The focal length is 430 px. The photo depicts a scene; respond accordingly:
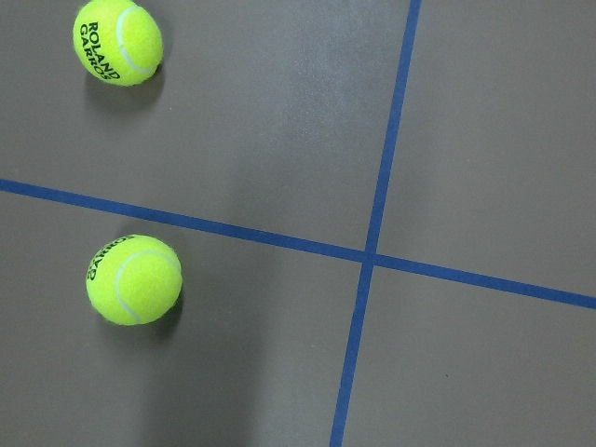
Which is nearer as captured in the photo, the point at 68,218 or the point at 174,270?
the point at 174,270

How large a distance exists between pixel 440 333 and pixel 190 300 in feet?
0.706

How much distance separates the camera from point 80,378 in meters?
0.356

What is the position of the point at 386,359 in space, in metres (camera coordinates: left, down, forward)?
(-0.075, 0.117, 0.363)

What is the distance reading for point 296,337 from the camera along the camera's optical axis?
1.192ft

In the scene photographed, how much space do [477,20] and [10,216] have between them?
457 millimetres

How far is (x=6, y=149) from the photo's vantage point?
0.377 metres

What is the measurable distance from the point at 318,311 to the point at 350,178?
0.120 m

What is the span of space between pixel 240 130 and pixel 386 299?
0.641ft

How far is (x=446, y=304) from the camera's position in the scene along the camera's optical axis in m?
0.370

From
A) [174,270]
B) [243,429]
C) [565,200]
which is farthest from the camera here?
[565,200]

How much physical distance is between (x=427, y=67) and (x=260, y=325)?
27.7 centimetres

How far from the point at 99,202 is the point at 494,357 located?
36.5 cm

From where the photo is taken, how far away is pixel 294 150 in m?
0.383

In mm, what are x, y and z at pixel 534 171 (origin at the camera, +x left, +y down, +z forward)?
(-212, -45, 386)

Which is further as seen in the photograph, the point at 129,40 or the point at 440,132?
the point at 440,132

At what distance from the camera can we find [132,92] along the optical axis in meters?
0.385

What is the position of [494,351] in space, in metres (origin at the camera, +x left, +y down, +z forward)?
(-0.167, 0.111, 0.366)

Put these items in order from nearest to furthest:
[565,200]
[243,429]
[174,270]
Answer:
1. [174,270]
2. [243,429]
3. [565,200]

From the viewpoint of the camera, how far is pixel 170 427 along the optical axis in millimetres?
353

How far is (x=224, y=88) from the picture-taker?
38.8 cm

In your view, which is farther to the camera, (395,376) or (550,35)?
(550,35)

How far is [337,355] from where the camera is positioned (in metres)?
0.362
